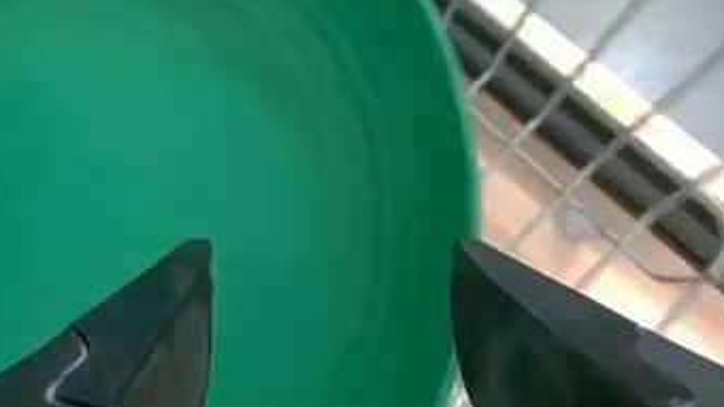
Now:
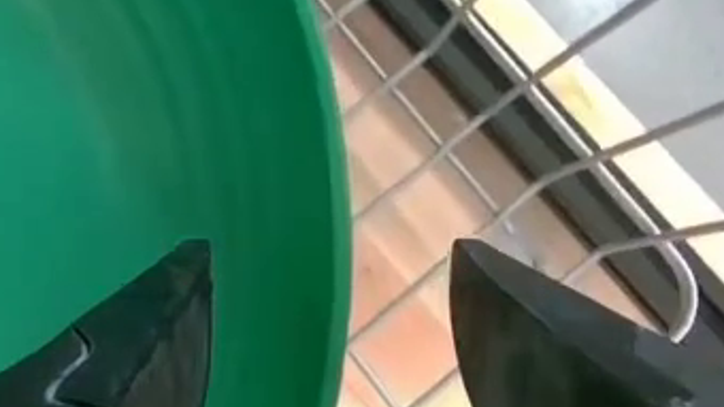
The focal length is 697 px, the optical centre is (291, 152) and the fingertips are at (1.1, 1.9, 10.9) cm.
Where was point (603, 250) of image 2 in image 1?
[648, 212]
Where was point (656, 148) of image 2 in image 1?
[663, 119]
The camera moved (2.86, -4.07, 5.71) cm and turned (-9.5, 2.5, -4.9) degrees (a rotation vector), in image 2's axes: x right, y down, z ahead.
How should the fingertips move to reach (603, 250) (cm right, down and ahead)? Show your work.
Match in image 1: (648, 212)
Lens distortion: small
Corrected for the turn = (648, 212) rotated by (9.5, -2.5, 4.9) degrees = (608, 125)
Disparity in y = 125 - 250 = -125 px
Pixels from centre = 125 - 152 = -27 px
Depth = (focal length * move down - pixels from centre * move ahead) / disparity = (697 * (-4.07) - (-27) * 5.71) / (-125) = (-2836.79 - (-154.17)) / (-125) = -2682.62 / (-125) = 21.5 cm
Right of the camera = (x - centre x) * depth / focal length = (603 - 291) * 21.5 / 697 = 9.6 cm
Down from the camera = (y - centre y) * depth / focal length = (250 - 152) * 21.5 / 697 = 3.0 cm
Offset = (right, down, depth) - fingertips = (9.6, 3.0, 21.5) - (1.1, 1.9, 10.9) = (8.5, 1.1, 10.6) cm
Between the fingers? no
